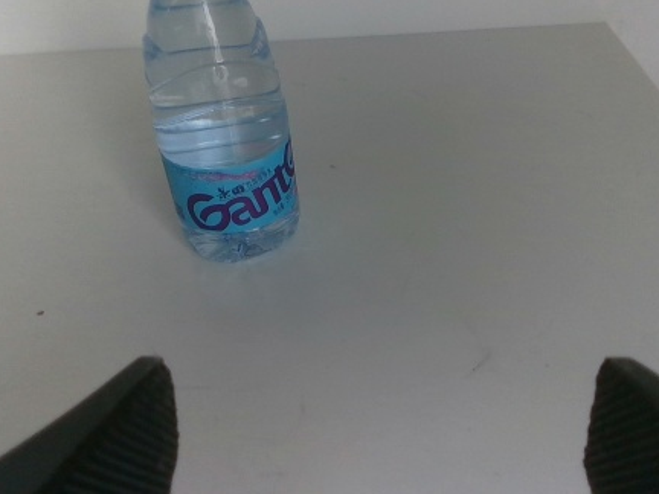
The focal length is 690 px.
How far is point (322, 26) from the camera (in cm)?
62.8
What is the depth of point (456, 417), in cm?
27.4
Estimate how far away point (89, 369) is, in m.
0.31
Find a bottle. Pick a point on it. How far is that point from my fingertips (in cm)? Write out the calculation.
Where the fingertips would meet: at (380, 408), depth ~ 11.9 cm
Bottle: at (211, 72), depth ~ 31.3 cm
Forward = object depth - fingertip depth = 31.3 - 11.9 = 19.4 cm
Right of the fingertips ~ -6.5 cm
Down from the fingertips ~ -10.0 cm
Distance = sqrt(forward**2 + right**2 + down**2) = sqrt(19.4**2 + (-6.5)**2 + (-10.0)**2) = 22.8 cm
